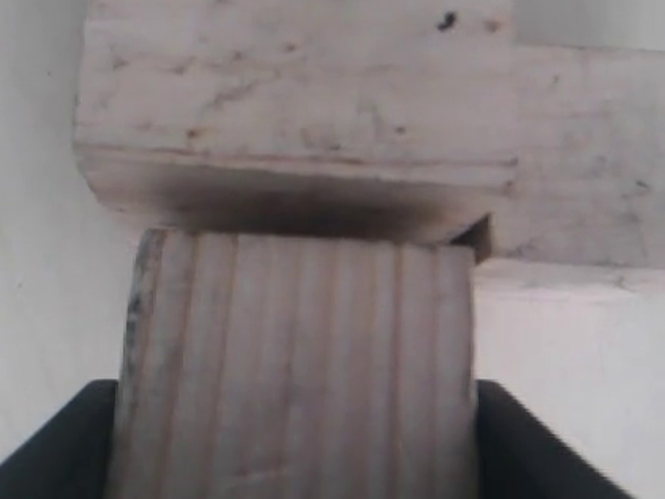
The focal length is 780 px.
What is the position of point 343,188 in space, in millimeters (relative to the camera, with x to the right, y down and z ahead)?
(2, -8, 108)

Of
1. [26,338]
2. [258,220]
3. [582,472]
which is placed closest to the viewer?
[582,472]

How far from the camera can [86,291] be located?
0.155 metres

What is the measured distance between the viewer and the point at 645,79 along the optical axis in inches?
5.13

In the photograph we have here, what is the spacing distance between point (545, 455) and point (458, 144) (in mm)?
41

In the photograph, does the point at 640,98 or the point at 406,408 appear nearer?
the point at 406,408

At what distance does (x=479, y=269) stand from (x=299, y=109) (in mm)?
45

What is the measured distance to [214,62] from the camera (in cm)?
10.4

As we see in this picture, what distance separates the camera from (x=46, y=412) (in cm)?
15.0

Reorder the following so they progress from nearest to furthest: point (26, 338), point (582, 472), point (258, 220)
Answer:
point (582, 472), point (258, 220), point (26, 338)

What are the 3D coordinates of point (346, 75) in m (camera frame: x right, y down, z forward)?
(0.002, -0.024, 0.105)

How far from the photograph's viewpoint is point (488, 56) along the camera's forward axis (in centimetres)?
10.8

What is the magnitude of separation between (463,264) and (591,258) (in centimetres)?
2.6

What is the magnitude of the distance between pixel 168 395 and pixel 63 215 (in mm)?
71

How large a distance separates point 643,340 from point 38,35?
142 millimetres

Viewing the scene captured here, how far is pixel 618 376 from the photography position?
162 millimetres

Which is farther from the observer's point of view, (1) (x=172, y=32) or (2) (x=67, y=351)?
(2) (x=67, y=351)

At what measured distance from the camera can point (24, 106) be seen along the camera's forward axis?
0.161 meters

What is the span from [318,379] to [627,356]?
87 millimetres

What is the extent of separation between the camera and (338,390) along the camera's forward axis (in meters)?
0.102

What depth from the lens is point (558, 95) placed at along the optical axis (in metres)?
0.128

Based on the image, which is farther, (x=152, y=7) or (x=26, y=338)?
(x=26, y=338)

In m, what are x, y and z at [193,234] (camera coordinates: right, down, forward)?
(-0.019, -0.002, 0.107)
